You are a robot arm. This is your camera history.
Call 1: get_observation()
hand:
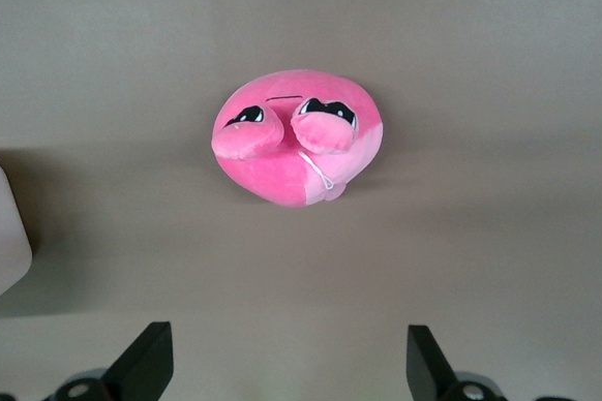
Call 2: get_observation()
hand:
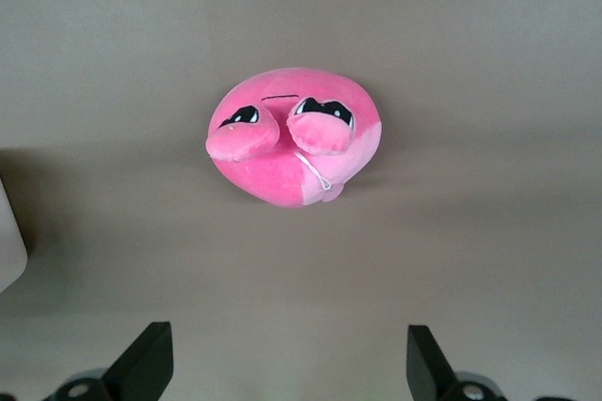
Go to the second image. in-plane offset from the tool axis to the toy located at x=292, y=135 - 1.0 centimeters left / 8.4 centimeters up
